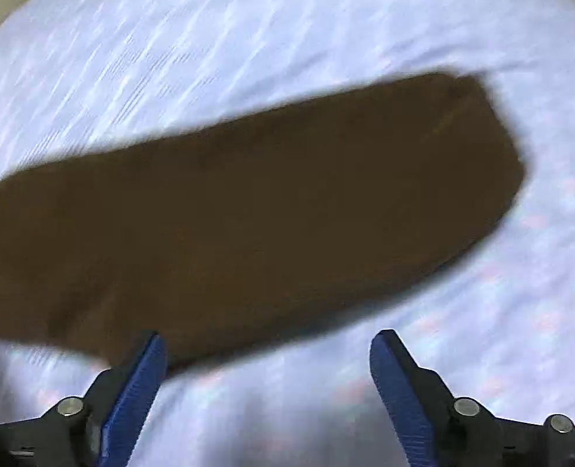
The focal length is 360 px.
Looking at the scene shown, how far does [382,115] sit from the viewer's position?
0.953 ft

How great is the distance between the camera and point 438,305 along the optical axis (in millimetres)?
236

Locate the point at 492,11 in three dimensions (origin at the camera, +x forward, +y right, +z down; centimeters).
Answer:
(40.0, 31.2, -33.0)

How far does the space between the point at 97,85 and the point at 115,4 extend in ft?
0.982

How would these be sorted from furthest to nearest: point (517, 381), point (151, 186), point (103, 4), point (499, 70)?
point (103, 4) > point (499, 70) > point (151, 186) > point (517, 381)

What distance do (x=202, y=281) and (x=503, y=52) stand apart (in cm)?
42.9

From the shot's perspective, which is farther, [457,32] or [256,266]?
[457,32]

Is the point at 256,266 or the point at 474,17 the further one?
the point at 474,17

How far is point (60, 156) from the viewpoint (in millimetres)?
342

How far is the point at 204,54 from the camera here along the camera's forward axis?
0.388 metres

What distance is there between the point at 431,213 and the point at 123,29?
0.526 metres

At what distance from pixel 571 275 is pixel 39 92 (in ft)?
2.264

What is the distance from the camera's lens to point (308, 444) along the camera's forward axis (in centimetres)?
20.0

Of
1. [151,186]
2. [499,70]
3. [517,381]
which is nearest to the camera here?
[517,381]

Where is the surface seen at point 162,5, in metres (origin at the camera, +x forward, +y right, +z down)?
(0.487, -0.201, -0.380)

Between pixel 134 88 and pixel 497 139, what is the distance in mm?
392

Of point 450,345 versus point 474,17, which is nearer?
point 450,345

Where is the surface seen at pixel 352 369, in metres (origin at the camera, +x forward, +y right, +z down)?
(0.223, 0.043, 0.089)

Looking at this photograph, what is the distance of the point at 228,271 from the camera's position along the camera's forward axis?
23.7 centimetres

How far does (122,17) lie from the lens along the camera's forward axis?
1.631 feet

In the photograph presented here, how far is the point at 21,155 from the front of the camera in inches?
14.24

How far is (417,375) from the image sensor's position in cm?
8.7

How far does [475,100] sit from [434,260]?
18.3 cm
